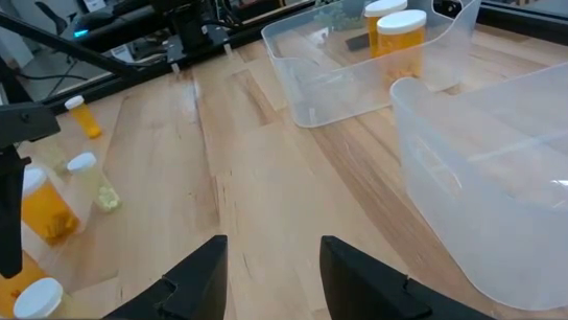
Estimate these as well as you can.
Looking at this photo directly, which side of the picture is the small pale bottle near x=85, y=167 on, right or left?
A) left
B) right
A) left
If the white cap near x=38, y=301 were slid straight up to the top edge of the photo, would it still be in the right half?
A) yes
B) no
B) no
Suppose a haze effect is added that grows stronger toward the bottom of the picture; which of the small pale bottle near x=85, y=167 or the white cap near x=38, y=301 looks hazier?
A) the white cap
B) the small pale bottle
A) the white cap
